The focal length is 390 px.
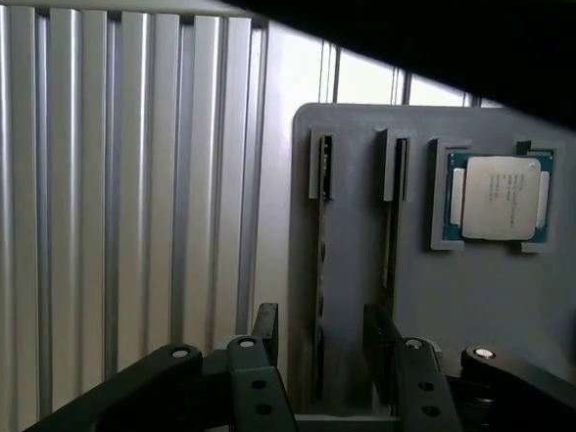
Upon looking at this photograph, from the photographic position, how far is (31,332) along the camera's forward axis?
22.9cm

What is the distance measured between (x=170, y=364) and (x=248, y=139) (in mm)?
145

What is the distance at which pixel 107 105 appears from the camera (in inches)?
8.54

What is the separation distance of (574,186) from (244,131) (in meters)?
0.18

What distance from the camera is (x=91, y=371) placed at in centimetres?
23.0

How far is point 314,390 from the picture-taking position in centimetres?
20.2

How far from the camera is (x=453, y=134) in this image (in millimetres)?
204

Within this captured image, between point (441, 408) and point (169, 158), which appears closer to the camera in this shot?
point (441, 408)

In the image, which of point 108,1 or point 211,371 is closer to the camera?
point 211,371

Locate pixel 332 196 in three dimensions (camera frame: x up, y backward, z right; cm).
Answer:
(1.0, -19.0, 2.2)

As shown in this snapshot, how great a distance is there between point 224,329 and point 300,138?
0.386ft

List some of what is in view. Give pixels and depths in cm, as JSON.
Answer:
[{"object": "ram", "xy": [321, 228], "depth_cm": 19.8}, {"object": "grey holder", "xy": [468, 299], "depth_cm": 21.3}, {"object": "processor chip", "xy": [497, 198], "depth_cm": 19.3}]

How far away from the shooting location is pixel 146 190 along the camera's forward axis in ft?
0.72

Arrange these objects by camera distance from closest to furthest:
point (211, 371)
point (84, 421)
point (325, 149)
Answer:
point (84, 421) < point (211, 371) < point (325, 149)

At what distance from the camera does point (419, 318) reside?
0.21m

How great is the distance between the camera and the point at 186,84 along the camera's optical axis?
0.707 ft

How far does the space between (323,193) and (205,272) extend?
0.09 m

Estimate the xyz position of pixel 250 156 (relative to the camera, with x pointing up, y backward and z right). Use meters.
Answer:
(0.034, -0.217, -0.021)
